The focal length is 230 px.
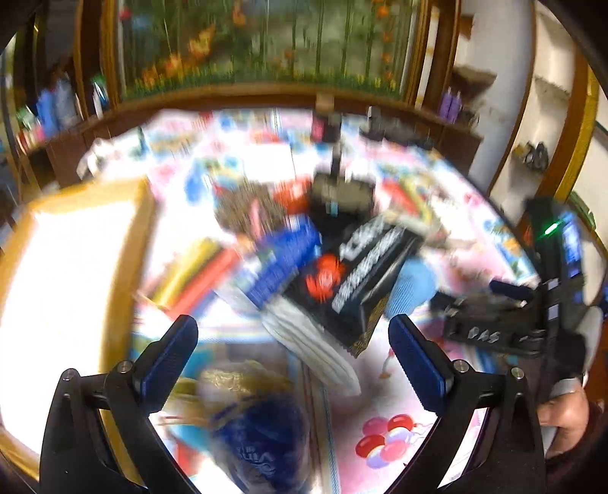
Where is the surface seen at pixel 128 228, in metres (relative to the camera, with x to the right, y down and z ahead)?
(-0.139, -0.018, 0.163)

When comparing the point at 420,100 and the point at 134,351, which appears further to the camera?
the point at 420,100

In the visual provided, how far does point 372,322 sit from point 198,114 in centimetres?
66.4

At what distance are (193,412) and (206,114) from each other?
0.65 metres

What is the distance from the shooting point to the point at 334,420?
0.394ft

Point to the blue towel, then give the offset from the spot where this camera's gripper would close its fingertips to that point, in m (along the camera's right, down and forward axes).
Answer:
(410, 288), offset (0.082, -0.008, 0.016)

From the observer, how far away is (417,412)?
0.396ft

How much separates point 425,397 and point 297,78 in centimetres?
138.2

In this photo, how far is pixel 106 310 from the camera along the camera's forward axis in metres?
0.12

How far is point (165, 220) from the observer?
0.24m

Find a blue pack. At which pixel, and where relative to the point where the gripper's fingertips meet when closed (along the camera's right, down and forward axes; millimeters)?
(281, 258), offset (-7, -29, 14)

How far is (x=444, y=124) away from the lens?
1038mm

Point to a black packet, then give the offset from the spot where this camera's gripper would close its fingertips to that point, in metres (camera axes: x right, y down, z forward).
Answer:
[353, 281], offset (0.035, -0.017, -0.001)

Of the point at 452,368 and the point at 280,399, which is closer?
the point at 452,368

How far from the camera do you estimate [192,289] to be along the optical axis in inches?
6.32

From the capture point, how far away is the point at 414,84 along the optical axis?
1004mm

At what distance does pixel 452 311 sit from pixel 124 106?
1.57 m

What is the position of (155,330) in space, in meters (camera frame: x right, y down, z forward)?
(-0.106, 0.062, 0.152)

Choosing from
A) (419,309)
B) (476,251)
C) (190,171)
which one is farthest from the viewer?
(190,171)

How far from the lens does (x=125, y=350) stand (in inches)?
5.05
